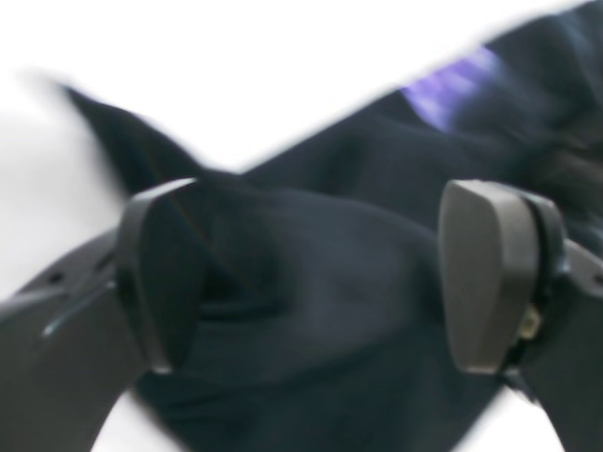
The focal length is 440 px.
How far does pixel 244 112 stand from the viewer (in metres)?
0.25

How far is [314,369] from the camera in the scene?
0.23 metres

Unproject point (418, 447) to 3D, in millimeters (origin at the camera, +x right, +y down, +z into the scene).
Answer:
(66, 126, 243)

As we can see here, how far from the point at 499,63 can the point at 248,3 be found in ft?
0.60

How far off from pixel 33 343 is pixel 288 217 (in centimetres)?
18.1

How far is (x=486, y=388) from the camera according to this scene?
26.6 centimetres

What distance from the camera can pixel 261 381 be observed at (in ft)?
0.73

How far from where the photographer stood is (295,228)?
0.793 ft

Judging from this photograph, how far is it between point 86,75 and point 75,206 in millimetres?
68

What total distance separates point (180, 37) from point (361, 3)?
4.78 inches

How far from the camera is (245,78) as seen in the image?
25.9cm

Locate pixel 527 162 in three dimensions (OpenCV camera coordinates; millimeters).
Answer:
(157, -44, 296)

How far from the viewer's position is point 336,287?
0.24 metres

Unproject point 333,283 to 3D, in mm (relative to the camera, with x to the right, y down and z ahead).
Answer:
(18, 31, 238)

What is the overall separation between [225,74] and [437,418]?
0.762 ft

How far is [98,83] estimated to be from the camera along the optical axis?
0.770 feet

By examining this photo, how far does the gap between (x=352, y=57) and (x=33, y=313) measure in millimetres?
257

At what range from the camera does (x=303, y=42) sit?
0.28 metres
